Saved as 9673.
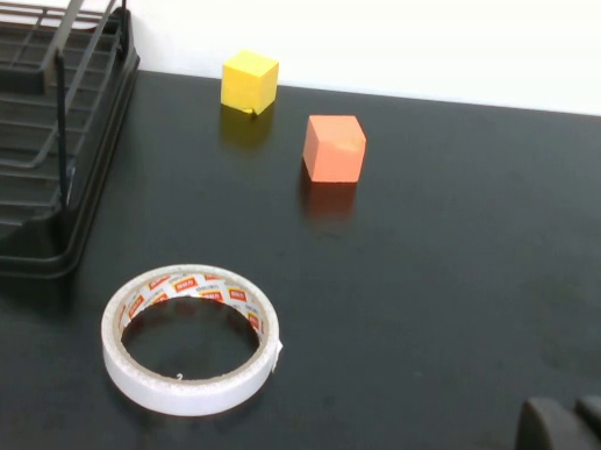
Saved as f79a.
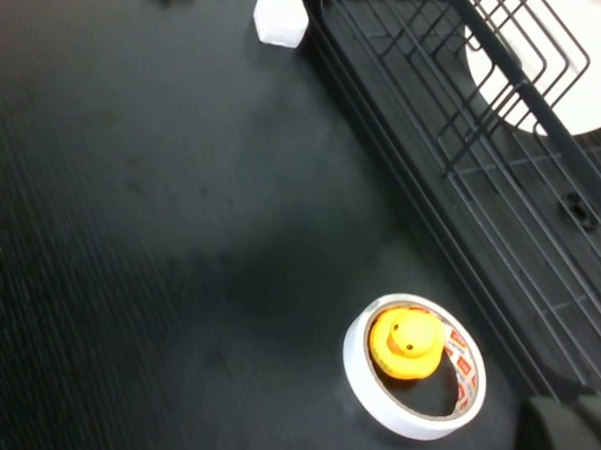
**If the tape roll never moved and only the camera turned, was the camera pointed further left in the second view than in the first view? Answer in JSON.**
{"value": "yes"}

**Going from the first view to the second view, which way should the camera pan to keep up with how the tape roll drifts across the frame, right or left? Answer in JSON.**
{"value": "right"}

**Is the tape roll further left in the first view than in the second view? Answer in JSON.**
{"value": "yes"}

